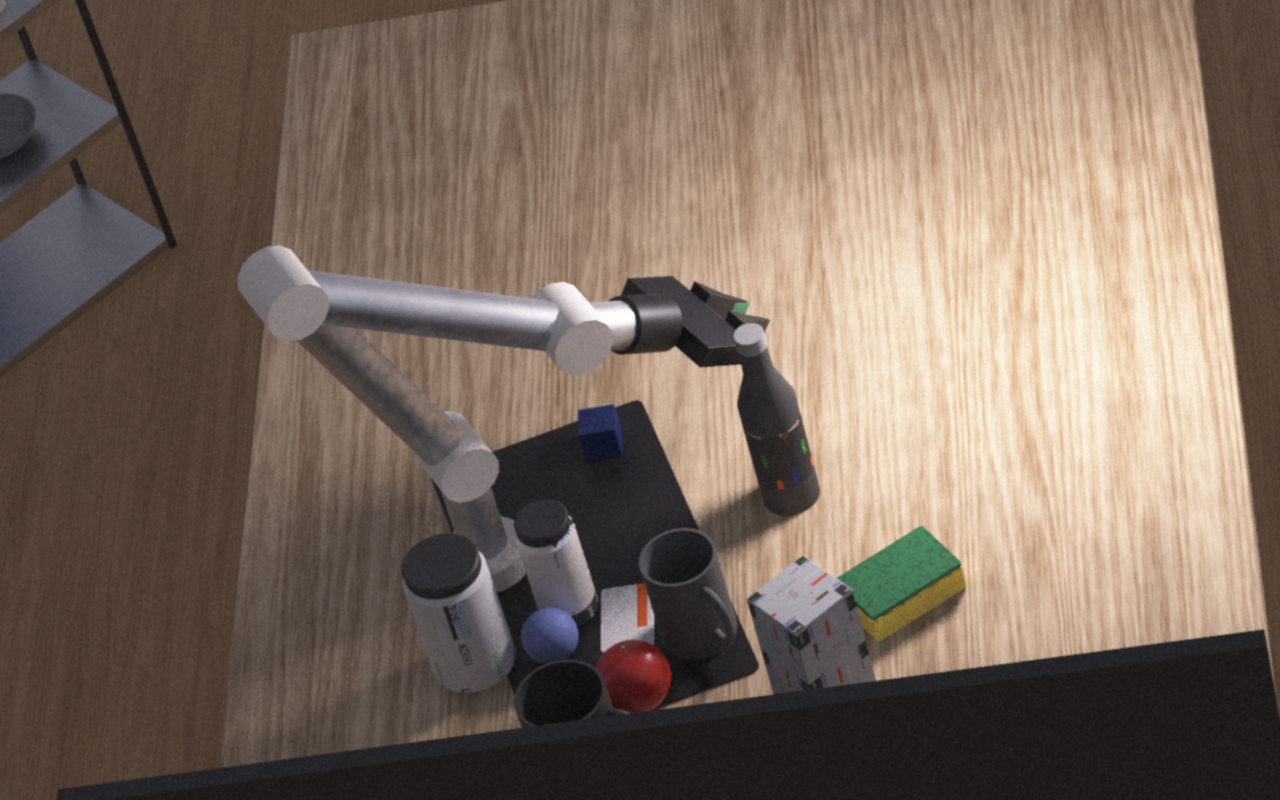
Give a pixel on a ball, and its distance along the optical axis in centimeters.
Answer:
[549,635], 457.5 centimeters

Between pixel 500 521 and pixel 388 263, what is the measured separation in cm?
51.9

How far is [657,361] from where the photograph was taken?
192.89 inches

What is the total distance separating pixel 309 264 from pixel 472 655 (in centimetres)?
71.8

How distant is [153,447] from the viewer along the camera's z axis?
19.924 ft

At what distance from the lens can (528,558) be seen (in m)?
4.574

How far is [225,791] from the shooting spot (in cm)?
405.5

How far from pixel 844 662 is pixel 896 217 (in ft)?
2.433

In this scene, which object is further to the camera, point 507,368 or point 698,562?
point 507,368

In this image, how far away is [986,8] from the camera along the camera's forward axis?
5197 mm

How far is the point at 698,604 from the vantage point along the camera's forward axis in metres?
4.527

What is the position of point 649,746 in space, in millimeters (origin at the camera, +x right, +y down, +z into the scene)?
(8, 301, 4008)

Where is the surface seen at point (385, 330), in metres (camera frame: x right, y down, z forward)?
(-0.244, -0.067, 4.434)

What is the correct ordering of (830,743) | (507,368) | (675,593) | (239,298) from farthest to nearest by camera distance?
(239,298)
(507,368)
(675,593)
(830,743)

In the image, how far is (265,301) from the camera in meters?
4.356

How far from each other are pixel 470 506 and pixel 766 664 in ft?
1.258

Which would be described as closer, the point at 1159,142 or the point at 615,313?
the point at 615,313

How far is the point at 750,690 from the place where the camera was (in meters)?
4.539

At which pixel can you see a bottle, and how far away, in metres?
(774, 429), 4.611 metres
